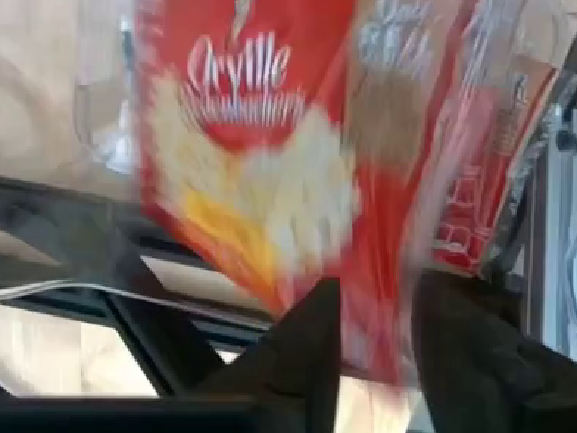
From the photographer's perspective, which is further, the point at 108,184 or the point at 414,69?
the point at 108,184

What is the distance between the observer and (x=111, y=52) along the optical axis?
0.245 meters

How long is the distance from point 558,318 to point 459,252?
6.3 cm

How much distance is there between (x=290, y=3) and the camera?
0.190m

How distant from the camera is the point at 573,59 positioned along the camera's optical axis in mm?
217

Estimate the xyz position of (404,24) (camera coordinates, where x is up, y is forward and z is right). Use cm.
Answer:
(7.6, 18.5, 4.6)

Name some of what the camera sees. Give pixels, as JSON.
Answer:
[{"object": "red popcorn bag", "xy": [298, 150]}]

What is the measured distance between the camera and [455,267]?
0.246 metres

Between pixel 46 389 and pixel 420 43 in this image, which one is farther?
pixel 46 389

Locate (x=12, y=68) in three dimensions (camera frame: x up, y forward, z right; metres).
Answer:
(0.076, 0.254, -0.140)

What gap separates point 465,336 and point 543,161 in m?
0.180

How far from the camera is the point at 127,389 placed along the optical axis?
1.142 feet

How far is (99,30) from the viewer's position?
24.0cm

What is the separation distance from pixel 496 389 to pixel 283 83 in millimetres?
153

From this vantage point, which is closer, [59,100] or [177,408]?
[177,408]

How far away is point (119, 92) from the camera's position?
0.253m

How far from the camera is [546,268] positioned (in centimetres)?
19.6

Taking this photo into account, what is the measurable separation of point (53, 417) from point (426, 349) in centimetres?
7.1
